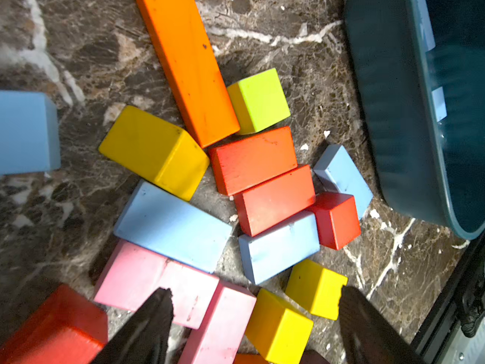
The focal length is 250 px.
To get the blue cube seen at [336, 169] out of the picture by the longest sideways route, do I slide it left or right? left
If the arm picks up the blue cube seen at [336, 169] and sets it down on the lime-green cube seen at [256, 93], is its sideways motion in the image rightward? no
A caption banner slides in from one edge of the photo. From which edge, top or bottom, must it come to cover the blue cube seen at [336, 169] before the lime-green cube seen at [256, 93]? bottom
